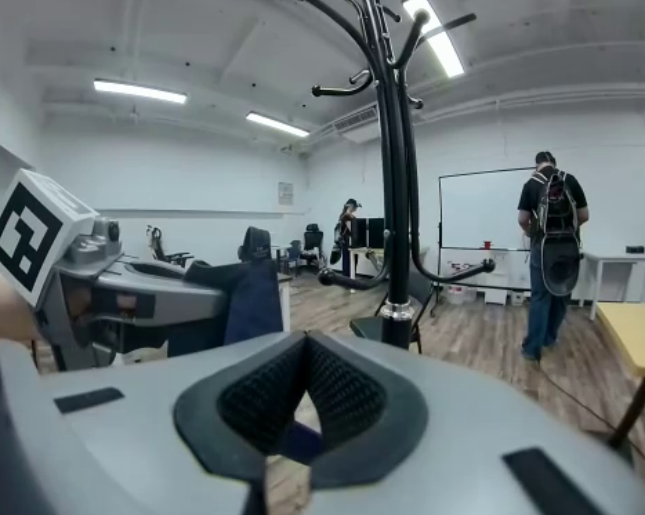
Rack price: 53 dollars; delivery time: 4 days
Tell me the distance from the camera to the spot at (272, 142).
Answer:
~4.36 meters
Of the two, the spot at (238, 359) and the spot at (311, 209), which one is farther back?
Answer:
the spot at (311, 209)
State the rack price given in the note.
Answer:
53 dollars
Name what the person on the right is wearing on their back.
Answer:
a backpack-like rig
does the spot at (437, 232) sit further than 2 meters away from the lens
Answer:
yes
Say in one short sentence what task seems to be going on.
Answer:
Grippers seem to be handling dark blue fabric near a black coat rack.
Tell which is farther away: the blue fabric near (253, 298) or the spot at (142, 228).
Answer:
the spot at (142, 228)
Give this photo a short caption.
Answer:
Gripper's view of a busy workroom
